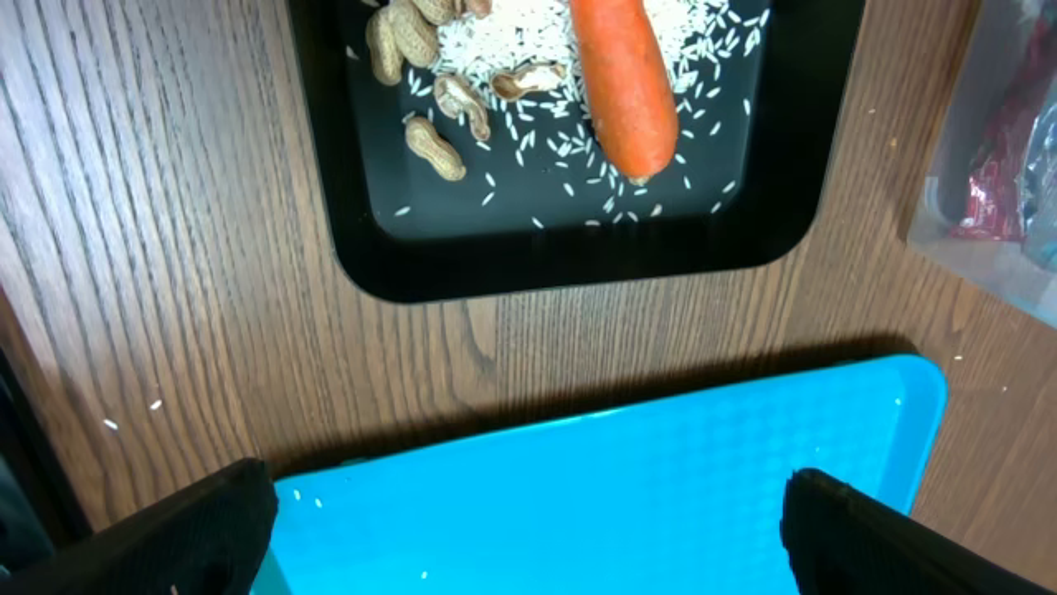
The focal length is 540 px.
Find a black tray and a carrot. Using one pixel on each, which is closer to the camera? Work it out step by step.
Black tray: at (464, 248), depth ≈ 22.9 cm
Carrot: at (625, 75), depth ≈ 18.6 cm
Compare the depths: 18.6 < 22.9
Answer: carrot
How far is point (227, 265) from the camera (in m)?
0.22
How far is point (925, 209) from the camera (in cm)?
26.8
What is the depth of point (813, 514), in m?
0.09
